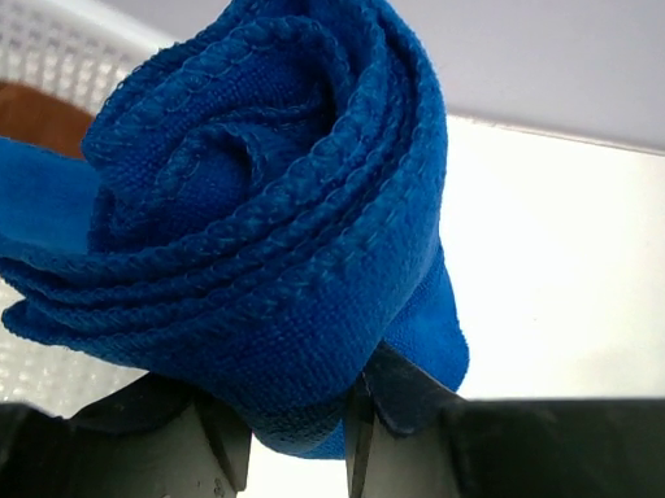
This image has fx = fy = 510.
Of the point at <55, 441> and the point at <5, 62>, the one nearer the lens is the point at <55, 441>.
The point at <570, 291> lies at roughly 61.3 cm from the camera.
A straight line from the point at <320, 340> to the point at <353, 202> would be 2.4 cm long.
